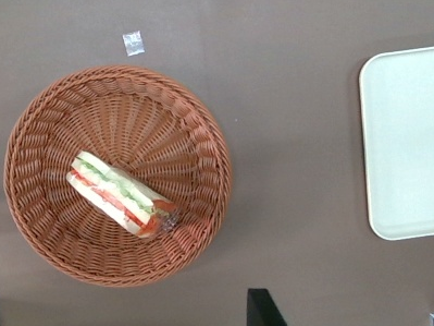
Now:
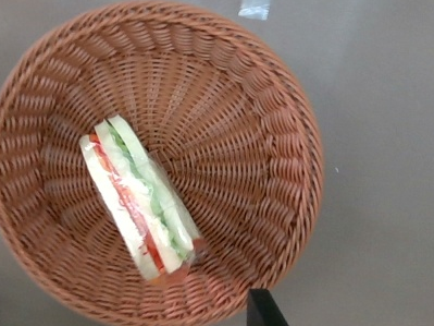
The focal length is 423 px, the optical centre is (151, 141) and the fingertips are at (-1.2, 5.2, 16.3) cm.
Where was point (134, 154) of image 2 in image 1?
[100, 169]
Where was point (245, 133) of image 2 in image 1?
[165, 125]
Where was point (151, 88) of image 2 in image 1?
[95, 125]
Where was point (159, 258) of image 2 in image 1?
[138, 219]
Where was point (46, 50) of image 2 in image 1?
[20, 132]
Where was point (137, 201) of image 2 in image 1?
[112, 194]
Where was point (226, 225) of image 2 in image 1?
[183, 187]
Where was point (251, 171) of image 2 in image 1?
[182, 146]
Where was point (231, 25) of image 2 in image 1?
[120, 67]
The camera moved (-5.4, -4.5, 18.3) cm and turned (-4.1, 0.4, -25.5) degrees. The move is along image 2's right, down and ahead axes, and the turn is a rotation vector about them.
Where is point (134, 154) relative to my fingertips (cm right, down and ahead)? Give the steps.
Same point in image 1: (100, 169)
Lens distortion: small
Corrected for the turn = (100, 169) rotated by (4.1, -0.4, 25.5) degrees = (97, 114)
Parallax in y = 114 − 154 = -40 px
Pixels from centre = 114 − 141 = -27 px
Depth = (focal length × move down − pixels from centre × move ahead) ÷ parallax = (423 × (-4.5) − (-27) × 18.3) ÷ (-40) = (-1903.5 − (-494.1)) ÷ (-40) = -1409.4 ÷ (-40) = 35.2 cm
Right of the camera = (x − centre x) × depth ÷ focal length = (134 − 151) × 35.2 ÷ 423 = -1.4 cm
Down from the camera = (y − centre y) × depth ÷ focal length = (154 − 141) × 35.2 ÷ 423 = 1.1 cm
From the fingertips = (right, down, depth) − fingertips = (-1.4, 1.1, 35.2) − (-1.2, 5.2, 16.3) = (-0.2, -4.1, 18.9) cm
Would closing now pinch that exact spot? no
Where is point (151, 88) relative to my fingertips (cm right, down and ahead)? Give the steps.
Same point in image 1: (95, 125)
Lens distortion: small
Corrected for the turn = (95, 125) rotated by (4.1, -0.4, 25.5) degrees = (111, 72)
Parallax in x = 111 − 151 = -40 px
Pixels from centre = 111 − 151 = -40 px
Depth = (focal length × move right − pixels from centre × move ahead) ÷ parallax = (423 × (-5.4) − (-40) × 18.3) ÷ (-40) = (-2284.2 − (-732)) ÷ (-40) = -1552.2 ÷ (-40) = 38.8 cm
Right of the camera = (x − centre x) × depth ÷ focal length = (151 − 151) × 38.8 ÷ 423 = 0.0 cm
Down from the camera = (y − centre y) × depth ÷ focal length = (88 − 141) × 38.8 ÷ 423 = -4.9 cm
From the fingertips = (right, down, depth) − fingertips = (0.0, -4.9, 38.8) − (-1.2, 5.2, 16.3) = (1.2, -10.1, 22.5) cm
Would closing now pinch that exact spot? no
